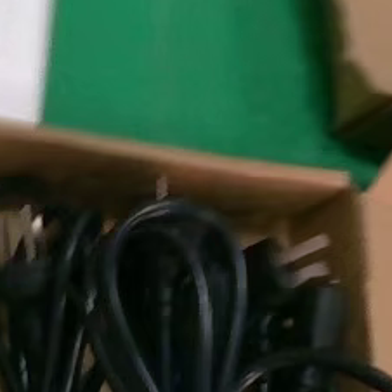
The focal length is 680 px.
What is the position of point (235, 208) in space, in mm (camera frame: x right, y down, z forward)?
(18, 6, 324)

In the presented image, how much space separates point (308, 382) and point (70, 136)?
0.447ft

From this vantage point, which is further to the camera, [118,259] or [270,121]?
[270,121]

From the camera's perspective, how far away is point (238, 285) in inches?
10.25

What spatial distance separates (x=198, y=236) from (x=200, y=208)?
11 millimetres

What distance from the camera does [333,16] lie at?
1.239ft

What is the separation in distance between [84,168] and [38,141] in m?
0.03

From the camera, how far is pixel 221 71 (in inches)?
14.56

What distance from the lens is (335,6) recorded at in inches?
14.72

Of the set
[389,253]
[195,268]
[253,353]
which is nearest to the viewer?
[195,268]

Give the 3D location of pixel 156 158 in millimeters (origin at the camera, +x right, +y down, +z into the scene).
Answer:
(-16, -15, 273)

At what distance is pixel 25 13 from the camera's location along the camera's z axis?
0.33 metres

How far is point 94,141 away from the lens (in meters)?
0.26

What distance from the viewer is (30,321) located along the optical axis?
0.26 m

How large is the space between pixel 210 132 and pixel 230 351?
137 mm

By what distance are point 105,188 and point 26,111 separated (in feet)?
0.19

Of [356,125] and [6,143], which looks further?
[356,125]

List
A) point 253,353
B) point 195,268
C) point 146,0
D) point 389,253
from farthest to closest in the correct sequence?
point 146,0
point 389,253
point 253,353
point 195,268

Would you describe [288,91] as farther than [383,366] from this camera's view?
Yes

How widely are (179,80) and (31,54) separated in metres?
0.08

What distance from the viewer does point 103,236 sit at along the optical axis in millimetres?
249

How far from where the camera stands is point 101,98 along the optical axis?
333 millimetres

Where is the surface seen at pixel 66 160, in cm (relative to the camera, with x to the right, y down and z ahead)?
(-5.2, -1.4, 27.0)
